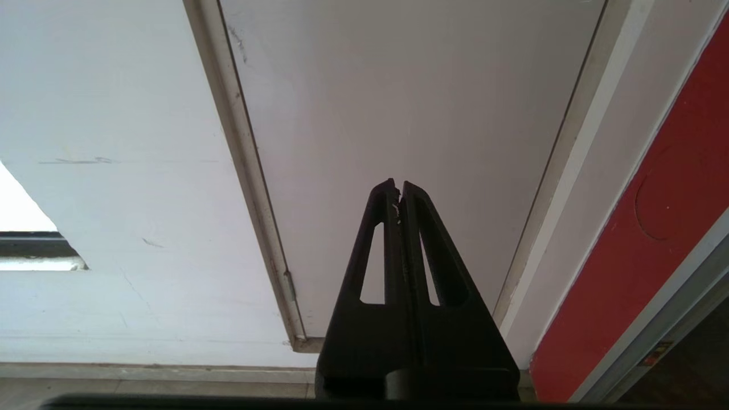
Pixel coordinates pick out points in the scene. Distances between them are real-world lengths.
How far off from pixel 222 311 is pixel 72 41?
63.6 centimetres

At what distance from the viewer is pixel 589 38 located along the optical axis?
1.655 ft

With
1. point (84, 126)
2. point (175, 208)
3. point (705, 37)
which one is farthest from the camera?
point (175, 208)

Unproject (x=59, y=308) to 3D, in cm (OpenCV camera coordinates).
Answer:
(-77.6, 25.2, 92.1)

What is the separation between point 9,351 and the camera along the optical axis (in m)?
1.076

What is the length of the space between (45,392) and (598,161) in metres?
1.603

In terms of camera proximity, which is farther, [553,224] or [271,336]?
[271,336]

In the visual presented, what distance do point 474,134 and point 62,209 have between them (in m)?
0.773

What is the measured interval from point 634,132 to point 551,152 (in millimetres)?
118

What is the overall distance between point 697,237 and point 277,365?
1019 mm

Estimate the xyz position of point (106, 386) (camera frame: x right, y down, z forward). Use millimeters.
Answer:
(-814, 556, 1140)

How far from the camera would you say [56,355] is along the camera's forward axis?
1082 millimetres

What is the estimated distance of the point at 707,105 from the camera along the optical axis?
46.4 cm

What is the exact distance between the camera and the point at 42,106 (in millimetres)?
554

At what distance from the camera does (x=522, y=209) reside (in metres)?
0.707

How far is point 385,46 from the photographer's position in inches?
20.39

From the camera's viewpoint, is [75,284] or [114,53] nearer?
[114,53]

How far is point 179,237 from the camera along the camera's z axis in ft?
2.413

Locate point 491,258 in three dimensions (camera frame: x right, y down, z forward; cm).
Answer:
(27.2, 10.6, 80.1)

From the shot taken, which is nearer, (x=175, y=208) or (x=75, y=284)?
(x=175, y=208)

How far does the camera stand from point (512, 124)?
593mm

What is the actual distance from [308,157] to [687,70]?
55.9cm

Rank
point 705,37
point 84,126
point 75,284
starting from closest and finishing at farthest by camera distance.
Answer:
point 705,37
point 84,126
point 75,284
